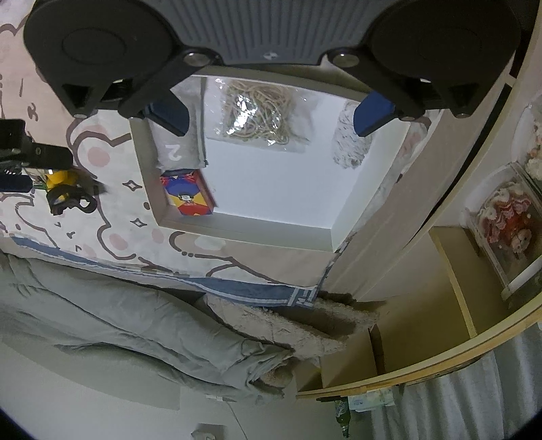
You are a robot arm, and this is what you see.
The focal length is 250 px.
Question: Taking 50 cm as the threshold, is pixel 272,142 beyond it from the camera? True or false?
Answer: False.

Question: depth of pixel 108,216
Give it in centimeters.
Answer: Around 44.5 cm.

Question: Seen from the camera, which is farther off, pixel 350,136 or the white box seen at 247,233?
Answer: The white box seen at 247,233.

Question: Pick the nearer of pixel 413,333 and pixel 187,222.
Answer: Pixel 187,222.

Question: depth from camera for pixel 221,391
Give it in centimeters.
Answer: Around 72.0 cm.

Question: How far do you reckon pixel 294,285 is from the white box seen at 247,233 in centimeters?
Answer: Around 25.8 cm.

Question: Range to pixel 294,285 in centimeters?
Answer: Around 60.5 cm.

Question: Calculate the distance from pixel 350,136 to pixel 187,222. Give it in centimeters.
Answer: Around 30.4 cm.

